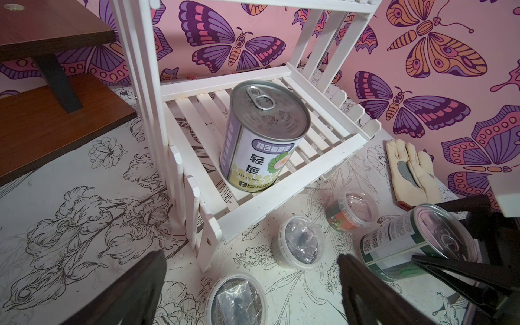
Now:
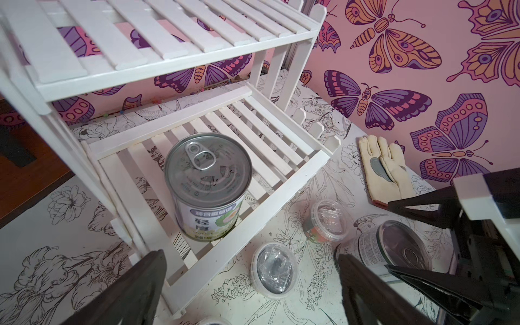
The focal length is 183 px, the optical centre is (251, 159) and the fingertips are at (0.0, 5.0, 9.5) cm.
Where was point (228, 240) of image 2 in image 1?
[269, 193]
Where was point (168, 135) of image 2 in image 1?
[212, 96]
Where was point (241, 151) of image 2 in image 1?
[297, 103]
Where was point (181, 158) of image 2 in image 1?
[243, 96]
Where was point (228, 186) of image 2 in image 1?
[288, 127]
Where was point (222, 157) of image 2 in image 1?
[281, 104]
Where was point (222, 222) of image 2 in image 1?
[273, 166]
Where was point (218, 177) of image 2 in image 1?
[278, 118]
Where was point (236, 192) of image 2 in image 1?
[295, 134]
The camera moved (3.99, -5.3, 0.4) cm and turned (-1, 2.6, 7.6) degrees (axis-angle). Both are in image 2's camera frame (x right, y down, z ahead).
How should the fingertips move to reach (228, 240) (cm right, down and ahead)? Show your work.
In image 1: (269, 193)
Lens distortion: small
Corrected for the turn = (269, 193) rotated by (1, -2.6, -7.6) degrees = (265, 187)
Disparity in y = 187 − 240 = -53 px
Pixels from centre = 187 − 159 = 28 px
Depth = (focal length × move down − pixels from centre × move ahead) / disparity = (183 × (-5.3) − 28 × 0.4) / (-53) = (-969.9 − 11.2) / (-53) = -981.1 / (-53) = 18.5 cm
Right of the camera ≈ -2.4 cm
Down from the camera ≈ 7.7 cm
Offset = (right, down, depth) − fingertips = (-2.4, 7.7, 18.5) − (0.0, 5.0, 9.5) = (-2.4, 2.7, 9.0) cm
Between the fingers? no
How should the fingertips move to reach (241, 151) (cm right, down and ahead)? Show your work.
In image 1: (297, 103)
Lens distortion: small
Corrected for the turn = (297, 103) rotated by (1, -2.6, -7.6) degrees = (281, 95)
Disparity in y = 95 − 151 = -56 px
Pixels from centre = 95 − 159 = -64 px
Depth = (focal length × move down − pixels from centre × move ahead) / disparity = (183 × (-5.3) − (-64) × 0.4) / (-56) = (-969.9 − (-25.6)) / (-56) = -944.3 / (-56) = 16.9 cm
Right of the camera ≈ -1.0 cm
Down from the camera ≈ -0.6 cm
Offset = (right, down, depth) − fingertips = (-1.0, -0.6, 16.9) − (0.0, 5.0, 9.5) = (-1.0, -5.6, 7.4) cm
Between the fingers? no
